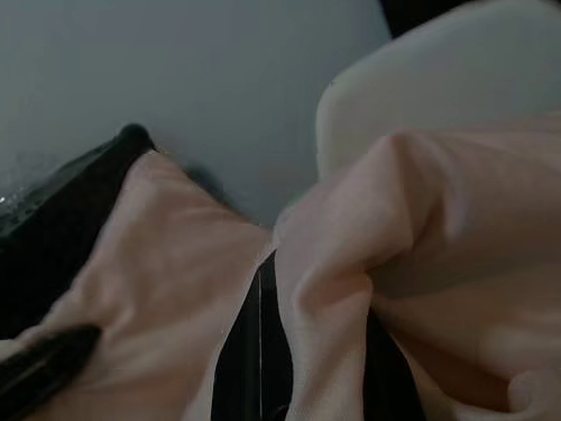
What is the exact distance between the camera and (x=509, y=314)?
0.090 meters

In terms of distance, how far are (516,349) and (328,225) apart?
4.4cm

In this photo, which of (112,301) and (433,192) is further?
(112,301)

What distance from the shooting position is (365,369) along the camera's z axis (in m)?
0.069

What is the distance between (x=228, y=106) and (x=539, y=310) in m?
0.716

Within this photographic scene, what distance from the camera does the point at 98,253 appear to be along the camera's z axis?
0.840 feet

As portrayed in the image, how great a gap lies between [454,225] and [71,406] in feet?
0.662

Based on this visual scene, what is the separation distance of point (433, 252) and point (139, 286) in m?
0.197

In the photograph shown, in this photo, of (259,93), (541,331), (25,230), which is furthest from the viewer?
(259,93)

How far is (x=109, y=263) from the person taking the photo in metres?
0.250

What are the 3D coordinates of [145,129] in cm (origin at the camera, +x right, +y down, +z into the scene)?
(-23.3, -14.0, 77.3)

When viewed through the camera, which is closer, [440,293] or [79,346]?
[440,293]

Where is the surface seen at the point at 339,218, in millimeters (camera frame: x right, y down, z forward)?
(10, 1, 77)

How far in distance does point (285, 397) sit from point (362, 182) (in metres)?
0.037

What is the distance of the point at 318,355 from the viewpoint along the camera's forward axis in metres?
0.067

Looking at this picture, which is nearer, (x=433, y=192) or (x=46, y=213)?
(x=433, y=192)

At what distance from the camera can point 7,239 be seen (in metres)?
0.429

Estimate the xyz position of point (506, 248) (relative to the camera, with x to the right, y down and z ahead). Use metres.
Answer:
(0.042, 0.007, 0.087)

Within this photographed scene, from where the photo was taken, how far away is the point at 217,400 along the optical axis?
0.222 ft

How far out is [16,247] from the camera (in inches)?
17.20

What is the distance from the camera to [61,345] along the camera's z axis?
214mm

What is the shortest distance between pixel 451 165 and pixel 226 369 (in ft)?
0.171

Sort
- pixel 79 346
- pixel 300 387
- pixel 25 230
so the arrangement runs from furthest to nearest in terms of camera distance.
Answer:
pixel 25 230, pixel 79 346, pixel 300 387
